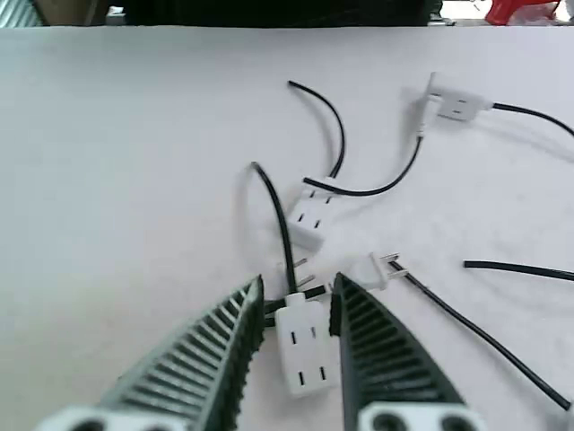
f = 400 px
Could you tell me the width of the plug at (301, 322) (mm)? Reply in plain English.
About 31 millimeters across.
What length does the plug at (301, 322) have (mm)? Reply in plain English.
It's about 61 millimeters long.
